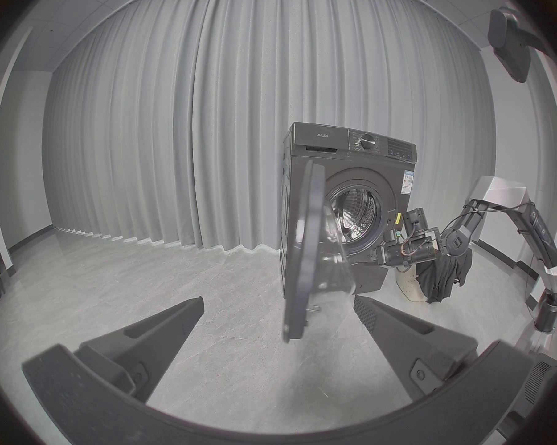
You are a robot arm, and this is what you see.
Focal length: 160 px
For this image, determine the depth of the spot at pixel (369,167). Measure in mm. Somewhere near 583 mm.
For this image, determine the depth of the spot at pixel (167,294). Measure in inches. It's 30.3 in away.
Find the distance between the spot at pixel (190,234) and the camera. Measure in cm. Around 124.6 cm.
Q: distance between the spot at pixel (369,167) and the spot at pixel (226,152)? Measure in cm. Roughly 90.7 cm in a straight line.
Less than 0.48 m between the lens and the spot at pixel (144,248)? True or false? False
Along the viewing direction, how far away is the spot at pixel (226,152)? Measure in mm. Its depth is about 1037 mm.
